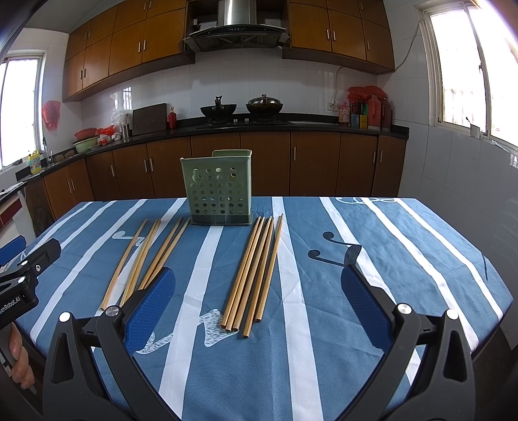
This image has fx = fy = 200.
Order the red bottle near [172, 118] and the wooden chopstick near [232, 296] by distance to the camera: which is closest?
The wooden chopstick
